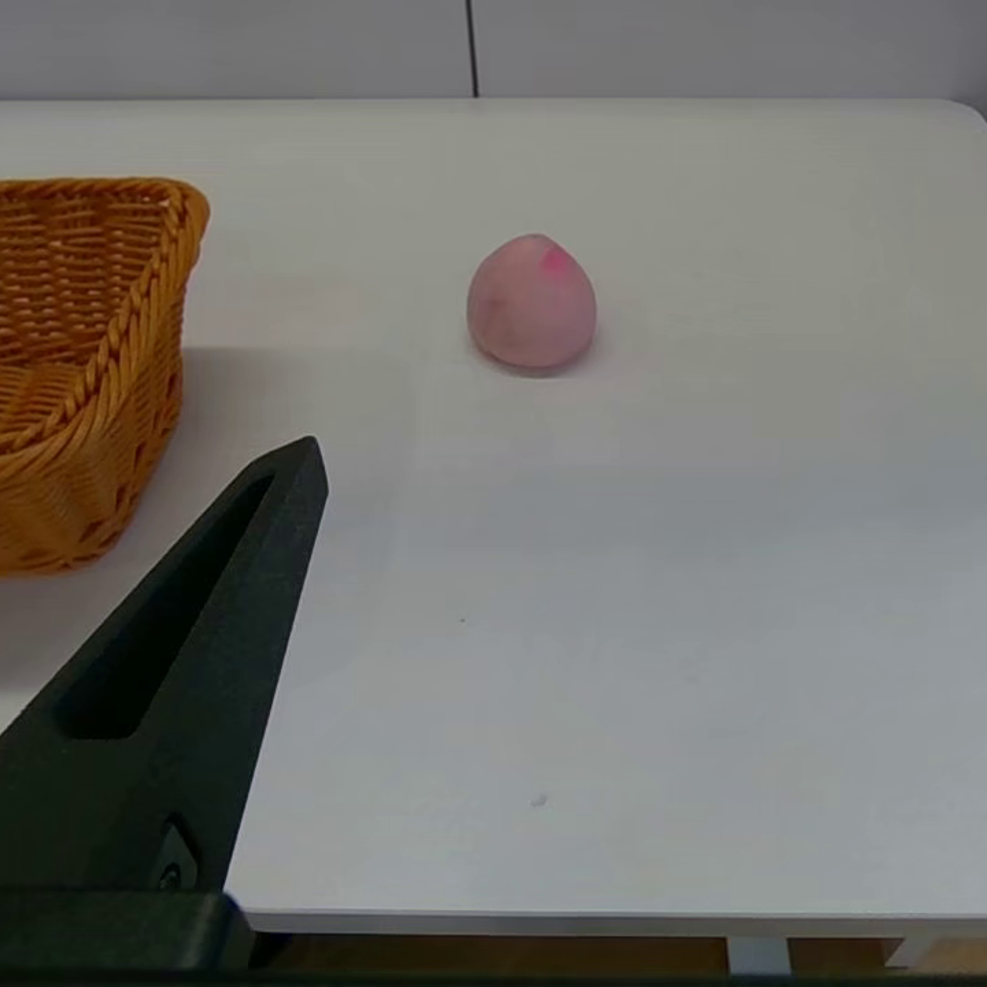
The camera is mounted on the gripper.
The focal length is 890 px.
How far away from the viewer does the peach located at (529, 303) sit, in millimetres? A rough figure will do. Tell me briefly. It's about 394 millimetres away.
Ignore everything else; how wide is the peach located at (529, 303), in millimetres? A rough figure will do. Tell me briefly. Approximately 59 millimetres.
